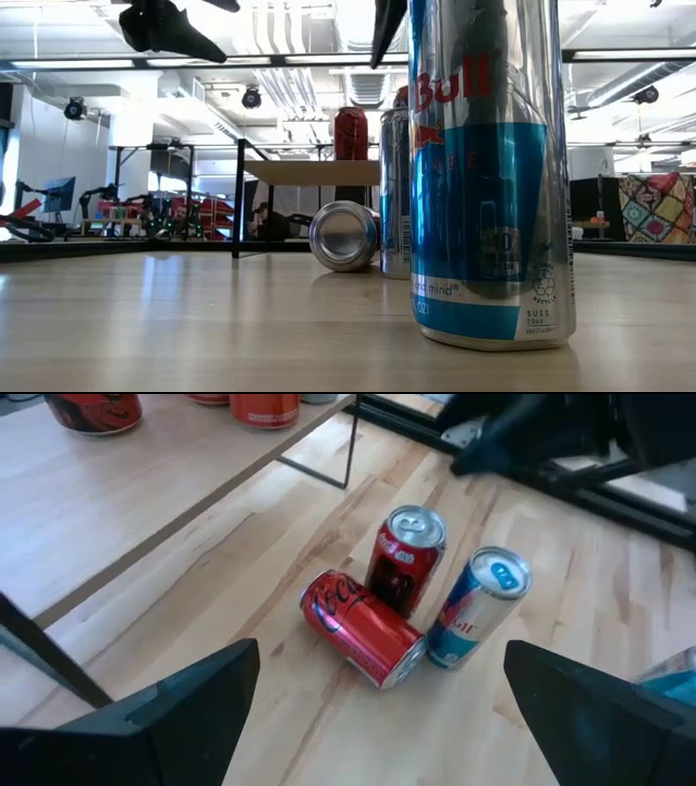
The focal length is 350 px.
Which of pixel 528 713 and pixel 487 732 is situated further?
pixel 487 732

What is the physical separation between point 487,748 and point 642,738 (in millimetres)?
301

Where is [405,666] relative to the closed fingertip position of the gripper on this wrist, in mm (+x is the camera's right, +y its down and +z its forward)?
(41, 48, 216)

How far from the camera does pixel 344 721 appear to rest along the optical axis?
1.073 feet

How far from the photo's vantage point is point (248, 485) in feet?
1.666

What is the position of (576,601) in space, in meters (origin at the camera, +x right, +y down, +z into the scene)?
(0.296, 0.010, 0.458)

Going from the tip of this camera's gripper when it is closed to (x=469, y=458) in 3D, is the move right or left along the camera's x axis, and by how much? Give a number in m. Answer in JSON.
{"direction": "right", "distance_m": 0.059}

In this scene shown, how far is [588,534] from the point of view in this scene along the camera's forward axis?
21.52 inches

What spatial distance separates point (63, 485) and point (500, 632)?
1.421 feet

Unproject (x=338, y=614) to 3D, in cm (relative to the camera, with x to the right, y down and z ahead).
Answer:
(-1.1, 1.9, 32.8)

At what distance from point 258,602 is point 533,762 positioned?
318mm

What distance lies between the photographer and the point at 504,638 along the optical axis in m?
0.407

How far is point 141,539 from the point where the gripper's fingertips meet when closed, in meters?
0.206

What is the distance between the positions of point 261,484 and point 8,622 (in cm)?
38.0

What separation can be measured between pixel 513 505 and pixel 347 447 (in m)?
0.291

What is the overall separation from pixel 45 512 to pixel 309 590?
207 millimetres

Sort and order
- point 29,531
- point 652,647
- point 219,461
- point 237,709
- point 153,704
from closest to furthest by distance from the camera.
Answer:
1. point 153,704
2. point 237,709
3. point 29,531
4. point 219,461
5. point 652,647

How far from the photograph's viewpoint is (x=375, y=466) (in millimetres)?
579

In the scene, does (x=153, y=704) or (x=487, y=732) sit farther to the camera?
(x=487, y=732)

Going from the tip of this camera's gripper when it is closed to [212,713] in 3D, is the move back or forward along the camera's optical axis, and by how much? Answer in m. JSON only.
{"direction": "back", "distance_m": 0.032}

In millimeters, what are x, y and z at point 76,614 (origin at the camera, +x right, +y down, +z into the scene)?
(-278, 21, 353)

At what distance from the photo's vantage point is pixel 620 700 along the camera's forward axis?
67 mm

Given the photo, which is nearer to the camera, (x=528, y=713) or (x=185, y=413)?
(x=528, y=713)

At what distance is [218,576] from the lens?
40.5 centimetres

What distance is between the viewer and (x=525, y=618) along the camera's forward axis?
43.0cm

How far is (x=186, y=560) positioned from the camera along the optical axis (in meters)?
0.412

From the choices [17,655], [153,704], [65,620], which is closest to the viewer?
[153,704]
